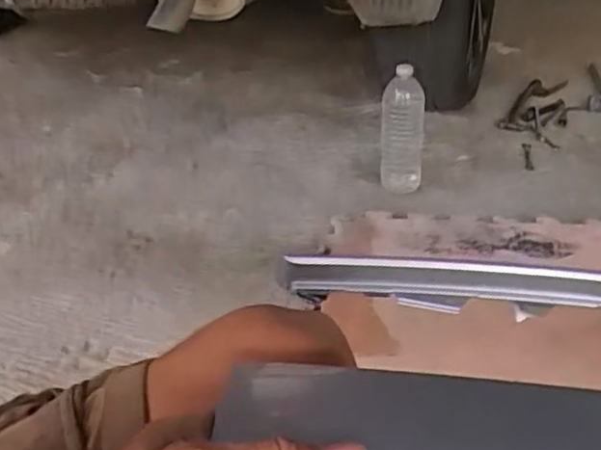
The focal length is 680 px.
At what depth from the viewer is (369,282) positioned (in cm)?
44.0

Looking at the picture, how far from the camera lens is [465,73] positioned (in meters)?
1.613

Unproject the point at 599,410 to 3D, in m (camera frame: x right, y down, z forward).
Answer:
(0.134, 0.084, 0.290)

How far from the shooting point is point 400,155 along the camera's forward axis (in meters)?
1.333

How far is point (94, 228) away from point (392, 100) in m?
0.604

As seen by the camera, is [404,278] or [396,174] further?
[396,174]

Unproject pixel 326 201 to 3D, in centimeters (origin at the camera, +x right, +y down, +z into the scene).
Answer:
(5.6, -4.8, 140.2)

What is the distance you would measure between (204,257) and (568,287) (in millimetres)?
846

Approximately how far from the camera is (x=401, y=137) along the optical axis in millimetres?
1316

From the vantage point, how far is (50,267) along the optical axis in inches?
47.49

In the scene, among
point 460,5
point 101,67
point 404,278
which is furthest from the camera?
point 101,67

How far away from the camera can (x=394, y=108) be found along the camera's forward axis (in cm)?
130.0

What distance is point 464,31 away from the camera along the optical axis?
147.2cm

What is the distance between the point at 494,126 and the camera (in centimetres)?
161.2

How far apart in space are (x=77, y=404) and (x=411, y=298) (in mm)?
205

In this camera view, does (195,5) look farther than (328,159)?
No

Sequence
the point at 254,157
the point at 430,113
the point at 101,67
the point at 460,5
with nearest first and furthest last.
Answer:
the point at 460,5
the point at 254,157
the point at 430,113
the point at 101,67

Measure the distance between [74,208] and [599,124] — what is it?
1.223 m

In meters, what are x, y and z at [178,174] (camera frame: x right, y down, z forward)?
(-0.261, -0.110, 1.521)

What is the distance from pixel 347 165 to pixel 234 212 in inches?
11.43

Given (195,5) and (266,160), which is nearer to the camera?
(195,5)

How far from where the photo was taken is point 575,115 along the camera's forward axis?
5.504 feet

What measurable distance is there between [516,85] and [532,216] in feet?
2.338
